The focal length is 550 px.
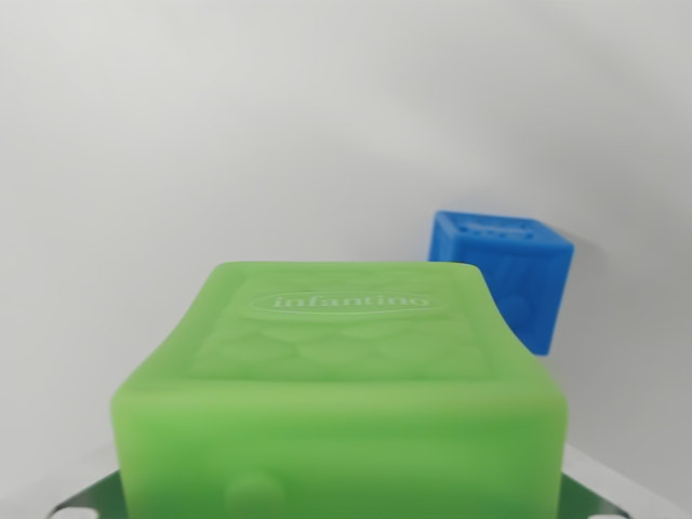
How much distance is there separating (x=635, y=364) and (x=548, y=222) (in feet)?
0.325

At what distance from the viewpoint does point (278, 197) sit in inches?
11.11

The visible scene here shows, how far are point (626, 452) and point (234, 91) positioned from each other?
299mm

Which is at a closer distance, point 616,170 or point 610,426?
point 616,170

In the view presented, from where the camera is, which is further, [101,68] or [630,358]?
[630,358]

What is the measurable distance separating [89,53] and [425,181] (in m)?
0.173

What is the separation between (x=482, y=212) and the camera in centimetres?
28.5

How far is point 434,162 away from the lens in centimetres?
27.8

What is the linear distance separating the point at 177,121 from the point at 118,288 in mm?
95

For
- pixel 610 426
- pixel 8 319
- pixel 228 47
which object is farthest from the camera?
pixel 610 426

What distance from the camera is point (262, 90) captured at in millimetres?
268

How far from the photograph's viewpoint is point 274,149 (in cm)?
27.5

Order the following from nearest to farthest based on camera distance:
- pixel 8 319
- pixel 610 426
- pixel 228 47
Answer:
pixel 228 47
pixel 8 319
pixel 610 426

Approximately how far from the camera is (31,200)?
0.280 m

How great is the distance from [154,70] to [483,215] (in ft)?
0.582

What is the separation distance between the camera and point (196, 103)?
10.58 inches

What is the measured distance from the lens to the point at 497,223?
0.272 m

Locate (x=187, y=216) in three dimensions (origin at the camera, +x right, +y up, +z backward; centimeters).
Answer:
(-8.7, 2.3, -28.4)

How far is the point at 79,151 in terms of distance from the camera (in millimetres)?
274

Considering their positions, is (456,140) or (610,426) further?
(610,426)

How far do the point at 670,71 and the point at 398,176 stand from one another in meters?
0.140

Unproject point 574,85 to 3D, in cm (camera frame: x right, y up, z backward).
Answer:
(10.7, 8.5, -26.9)

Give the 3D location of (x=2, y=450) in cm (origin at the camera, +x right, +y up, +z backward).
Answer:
(-20.5, -11.0, -32.1)
